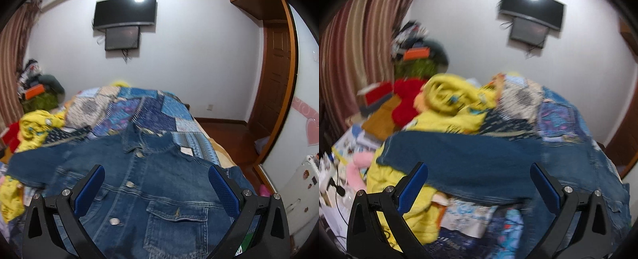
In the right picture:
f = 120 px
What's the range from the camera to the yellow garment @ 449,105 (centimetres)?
It's roughly 38.1 cm from the lens.
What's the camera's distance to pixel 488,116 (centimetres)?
About 39.1 cm from the camera.
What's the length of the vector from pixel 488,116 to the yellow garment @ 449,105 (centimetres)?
It comes to 13.3 cm.
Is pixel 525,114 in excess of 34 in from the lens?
No
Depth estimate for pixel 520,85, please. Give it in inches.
The depth is 22.7 in.
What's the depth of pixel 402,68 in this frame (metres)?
Maybe 1.002 m.
